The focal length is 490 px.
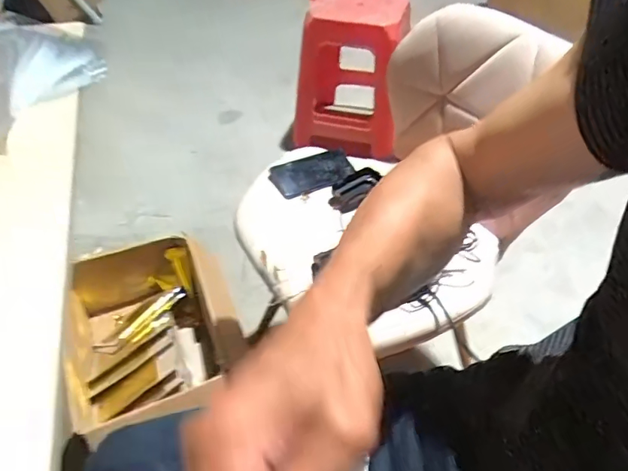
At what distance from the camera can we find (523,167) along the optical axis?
34.3 cm

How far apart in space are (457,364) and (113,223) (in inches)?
42.88

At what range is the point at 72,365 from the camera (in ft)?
3.331

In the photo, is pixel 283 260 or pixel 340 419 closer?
pixel 340 419

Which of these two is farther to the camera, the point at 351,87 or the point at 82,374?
the point at 351,87

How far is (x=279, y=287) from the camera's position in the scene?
30.21 inches

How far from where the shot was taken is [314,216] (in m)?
0.862

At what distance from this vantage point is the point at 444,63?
0.833 m

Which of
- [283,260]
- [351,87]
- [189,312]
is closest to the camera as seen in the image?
[283,260]

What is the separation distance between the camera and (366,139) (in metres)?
1.749

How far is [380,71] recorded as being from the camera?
1630 millimetres

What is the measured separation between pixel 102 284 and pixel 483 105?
3.038 feet

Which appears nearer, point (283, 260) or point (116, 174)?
point (283, 260)

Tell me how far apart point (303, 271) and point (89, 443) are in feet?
1.648

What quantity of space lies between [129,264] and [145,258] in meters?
0.038

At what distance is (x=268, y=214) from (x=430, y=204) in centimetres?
53.9

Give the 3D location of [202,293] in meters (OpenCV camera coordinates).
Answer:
(-0.275, 0.144, 1.220)

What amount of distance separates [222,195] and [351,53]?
2.223ft

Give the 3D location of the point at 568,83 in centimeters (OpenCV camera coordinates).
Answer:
(15.6, -9.3, 29.4)

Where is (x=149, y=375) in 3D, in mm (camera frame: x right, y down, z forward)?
(-333, 284, 1004)

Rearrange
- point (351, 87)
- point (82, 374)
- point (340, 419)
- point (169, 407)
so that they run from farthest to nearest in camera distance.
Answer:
point (351, 87) > point (82, 374) > point (169, 407) > point (340, 419)

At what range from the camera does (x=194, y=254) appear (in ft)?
4.091

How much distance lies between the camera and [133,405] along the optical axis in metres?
0.918
